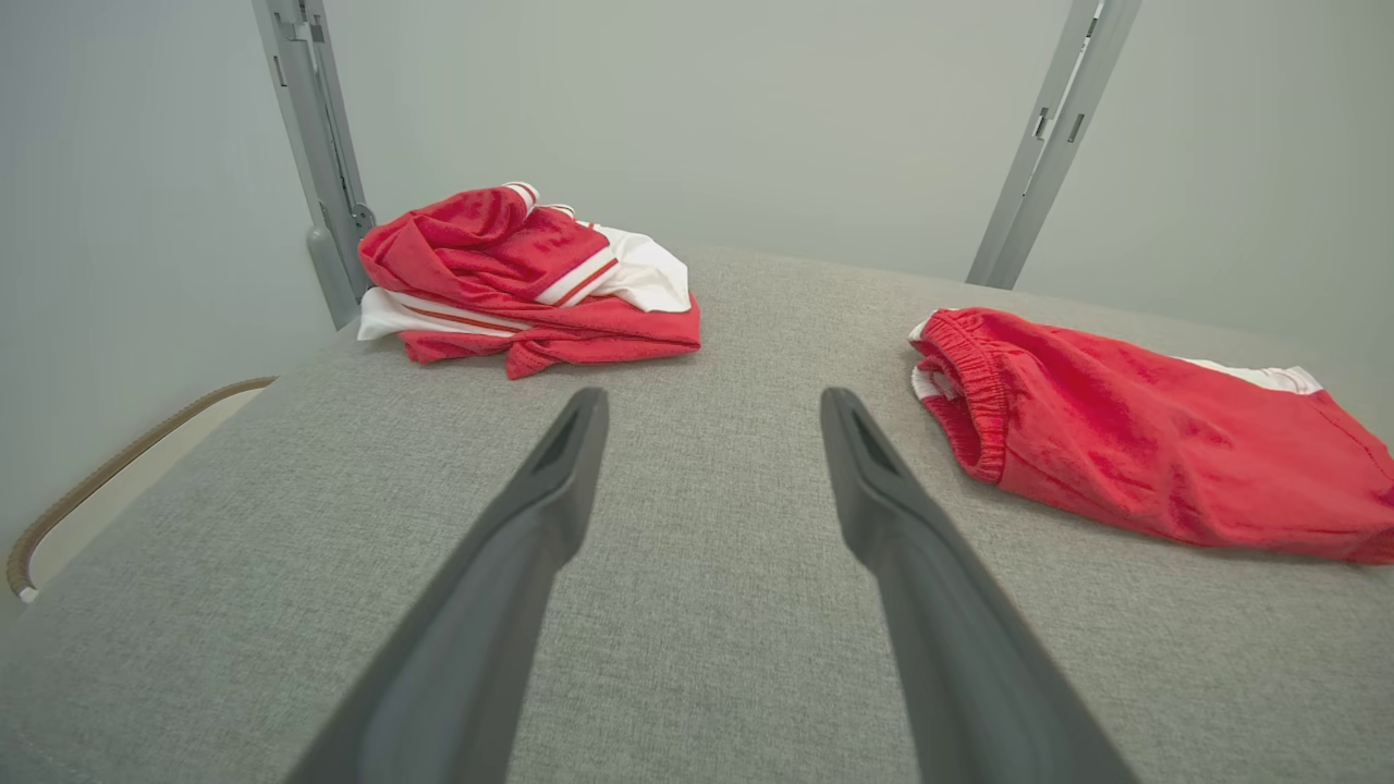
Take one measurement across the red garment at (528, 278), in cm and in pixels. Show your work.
True span ~ 11.5 cm
Endpoints: (515, 184), (542, 369)
Apparent span = sqrt((542 - 515)**2 + (369 - 184)**2) = 187 px
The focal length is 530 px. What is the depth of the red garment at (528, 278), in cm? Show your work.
Depth = focal length * true span / apparent span = 530 * 11.5 / 187 = 32.6 cm
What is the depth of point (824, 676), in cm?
19.6
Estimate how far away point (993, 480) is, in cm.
25.5
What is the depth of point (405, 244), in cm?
30.5
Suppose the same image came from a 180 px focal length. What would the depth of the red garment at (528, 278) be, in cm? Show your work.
Depth = focal length * true span / apparent span = 180 * 11.5 / 187 = 11.1 cm
